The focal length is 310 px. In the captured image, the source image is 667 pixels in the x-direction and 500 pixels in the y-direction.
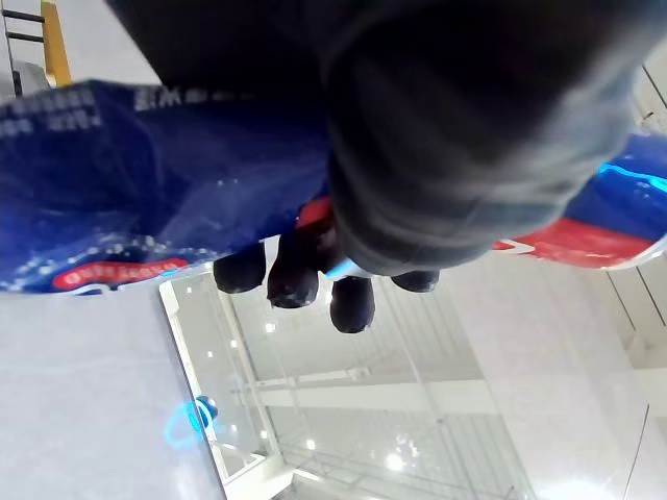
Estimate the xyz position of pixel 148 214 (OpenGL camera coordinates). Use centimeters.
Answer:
(-4.5, 1.1, -7.3)

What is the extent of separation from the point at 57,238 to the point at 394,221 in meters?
0.071

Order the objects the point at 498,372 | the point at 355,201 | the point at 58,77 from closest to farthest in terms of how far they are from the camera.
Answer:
the point at 355,201 < the point at 58,77 < the point at 498,372

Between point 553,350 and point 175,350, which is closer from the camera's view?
point 175,350

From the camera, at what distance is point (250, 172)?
75 millimetres

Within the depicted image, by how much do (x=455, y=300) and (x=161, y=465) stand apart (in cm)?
55.1

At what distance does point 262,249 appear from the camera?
0.114 meters

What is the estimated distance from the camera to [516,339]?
73.6 cm

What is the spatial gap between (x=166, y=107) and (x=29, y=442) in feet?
1.243

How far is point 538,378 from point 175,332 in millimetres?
780

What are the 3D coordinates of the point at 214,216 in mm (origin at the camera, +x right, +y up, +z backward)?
(-32, 11, -79)

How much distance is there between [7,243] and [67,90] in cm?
3.3

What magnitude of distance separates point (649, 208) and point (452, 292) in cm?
61.1

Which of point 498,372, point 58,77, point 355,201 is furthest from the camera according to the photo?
point 498,372

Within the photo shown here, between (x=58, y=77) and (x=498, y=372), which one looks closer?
(x=58, y=77)

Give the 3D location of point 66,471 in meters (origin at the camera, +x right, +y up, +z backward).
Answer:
(-0.254, -0.194, -0.287)

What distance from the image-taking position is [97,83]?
0.062 meters

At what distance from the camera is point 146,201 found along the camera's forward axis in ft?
0.234

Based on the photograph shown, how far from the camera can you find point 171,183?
7.1 cm

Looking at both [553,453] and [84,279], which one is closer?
[84,279]

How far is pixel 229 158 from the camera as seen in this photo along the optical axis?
0.072 m

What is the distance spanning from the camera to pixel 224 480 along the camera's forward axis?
0.362m

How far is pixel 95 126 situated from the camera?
2.47 inches
